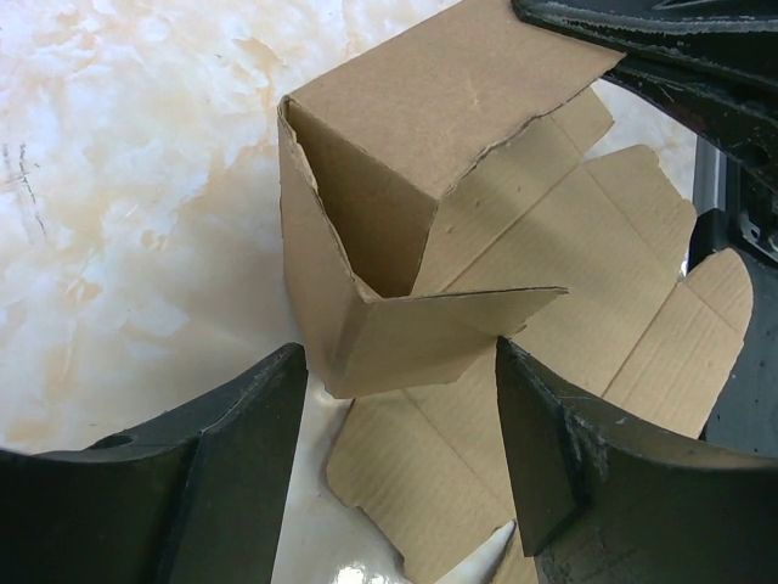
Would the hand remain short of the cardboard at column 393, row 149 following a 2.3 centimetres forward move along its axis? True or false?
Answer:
False
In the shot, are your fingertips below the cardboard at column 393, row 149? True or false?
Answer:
True
